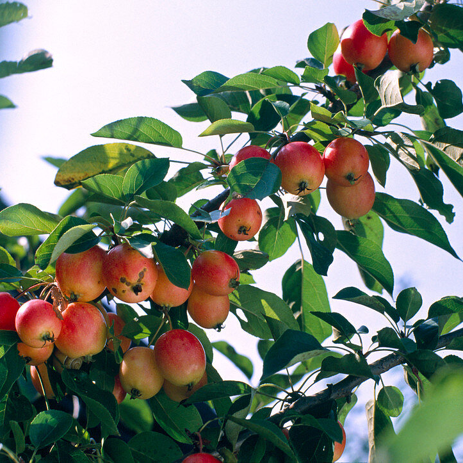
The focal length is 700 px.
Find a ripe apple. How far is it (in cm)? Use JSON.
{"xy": [129, 273], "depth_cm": 49.3}
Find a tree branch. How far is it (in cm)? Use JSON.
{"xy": [400, 360], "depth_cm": 54.0}
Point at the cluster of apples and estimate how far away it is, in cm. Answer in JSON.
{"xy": [96, 323], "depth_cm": 52.4}
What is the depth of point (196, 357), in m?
0.526
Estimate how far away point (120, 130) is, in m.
0.592
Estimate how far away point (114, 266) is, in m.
0.499
